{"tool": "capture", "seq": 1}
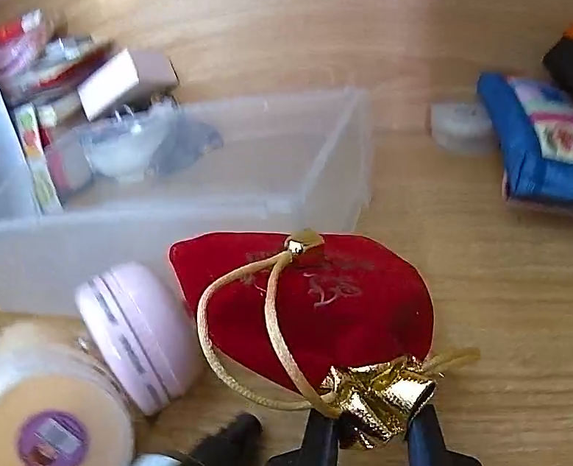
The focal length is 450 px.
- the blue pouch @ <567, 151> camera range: 0.228 metres.
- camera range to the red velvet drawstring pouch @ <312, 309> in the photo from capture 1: 0.121 metres.
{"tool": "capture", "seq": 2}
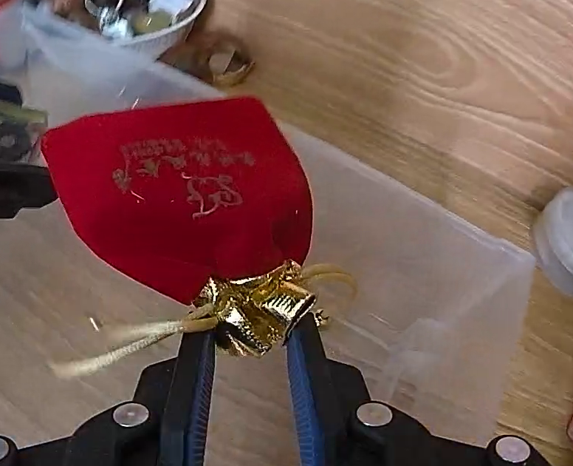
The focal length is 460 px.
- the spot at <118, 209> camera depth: 0.110 metres.
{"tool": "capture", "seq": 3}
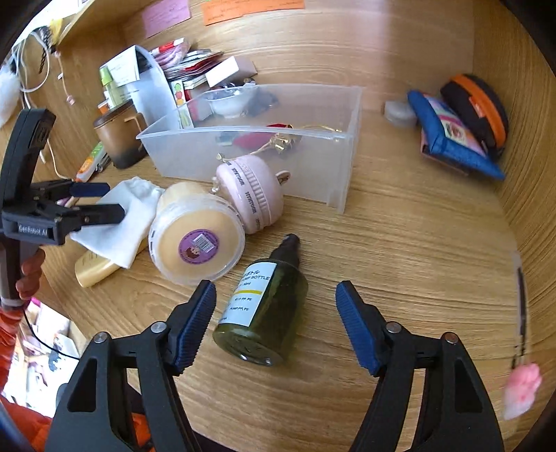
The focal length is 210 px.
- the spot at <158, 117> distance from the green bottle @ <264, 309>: 0.445 metres.
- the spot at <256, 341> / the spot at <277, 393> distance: 0.052 metres.
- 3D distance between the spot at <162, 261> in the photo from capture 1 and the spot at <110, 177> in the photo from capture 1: 0.228 metres.
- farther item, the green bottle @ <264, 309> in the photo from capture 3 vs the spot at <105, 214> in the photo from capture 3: The spot at <105, 214> in the photo from capture 3.
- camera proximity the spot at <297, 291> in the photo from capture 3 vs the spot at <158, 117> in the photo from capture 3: The spot at <297, 291> in the photo from capture 3.
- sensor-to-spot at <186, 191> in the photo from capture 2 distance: 0.116 metres.
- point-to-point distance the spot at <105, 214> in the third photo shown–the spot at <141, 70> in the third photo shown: 0.335 metres.
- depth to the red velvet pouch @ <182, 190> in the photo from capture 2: 0.116 metres.
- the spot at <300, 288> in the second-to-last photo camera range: 0.119 metres.
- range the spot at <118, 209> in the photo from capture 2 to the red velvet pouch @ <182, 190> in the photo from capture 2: 0.017 metres.
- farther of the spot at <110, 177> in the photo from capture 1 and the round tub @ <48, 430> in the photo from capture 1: The spot at <110, 177> in the photo from capture 1.
